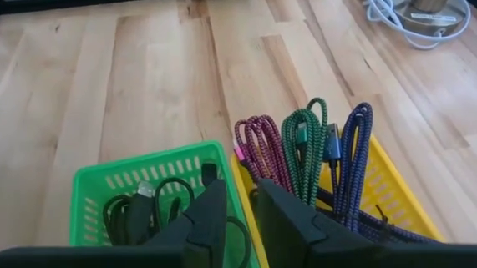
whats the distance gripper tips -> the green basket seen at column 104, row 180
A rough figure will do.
14 cm
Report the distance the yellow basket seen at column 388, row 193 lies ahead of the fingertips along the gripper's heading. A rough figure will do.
7 cm
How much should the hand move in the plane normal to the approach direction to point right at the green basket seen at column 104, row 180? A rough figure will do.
Left by 10 cm / down by 4 cm
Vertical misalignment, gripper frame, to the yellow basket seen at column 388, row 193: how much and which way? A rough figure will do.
Down by 4 cm
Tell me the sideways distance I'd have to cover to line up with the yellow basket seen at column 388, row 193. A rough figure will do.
Right by 11 cm
